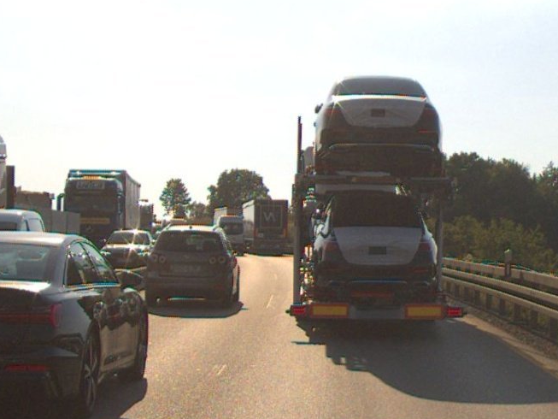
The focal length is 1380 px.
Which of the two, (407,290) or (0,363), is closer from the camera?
(0,363)

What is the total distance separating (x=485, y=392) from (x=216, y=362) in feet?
12.8

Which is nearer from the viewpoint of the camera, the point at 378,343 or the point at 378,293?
the point at 378,343

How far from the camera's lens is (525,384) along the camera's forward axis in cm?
1377

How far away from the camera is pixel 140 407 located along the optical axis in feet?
39.3

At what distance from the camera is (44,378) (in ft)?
32.5

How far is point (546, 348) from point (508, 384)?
468 cm

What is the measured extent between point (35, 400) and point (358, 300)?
11.5 metres

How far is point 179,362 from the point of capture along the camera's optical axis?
16.0 meters

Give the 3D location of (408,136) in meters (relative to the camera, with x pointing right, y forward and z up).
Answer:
(1.84, 19.60, 0.99)

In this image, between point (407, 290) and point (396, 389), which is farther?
point (407, 290)

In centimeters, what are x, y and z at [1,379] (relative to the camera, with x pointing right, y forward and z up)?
(-192, 980, -113)

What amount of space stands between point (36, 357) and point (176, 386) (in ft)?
12.2

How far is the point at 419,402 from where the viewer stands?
12.7 metres

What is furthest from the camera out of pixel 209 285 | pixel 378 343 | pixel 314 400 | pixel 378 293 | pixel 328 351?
pixel 209 285

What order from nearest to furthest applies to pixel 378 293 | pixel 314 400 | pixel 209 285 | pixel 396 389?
pixel 314 400 → pixel 396 389 → pixel 378 293 → pixel 209 285

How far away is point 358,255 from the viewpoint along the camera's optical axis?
63.9 ft

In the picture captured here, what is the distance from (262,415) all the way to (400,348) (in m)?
7.02

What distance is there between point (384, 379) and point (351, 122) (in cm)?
586

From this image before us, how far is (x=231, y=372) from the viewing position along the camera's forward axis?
14961 millimetres

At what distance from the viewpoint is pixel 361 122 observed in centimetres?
1933

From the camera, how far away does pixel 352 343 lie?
62.1ft

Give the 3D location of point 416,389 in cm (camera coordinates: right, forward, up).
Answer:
(135, 1346, -168)
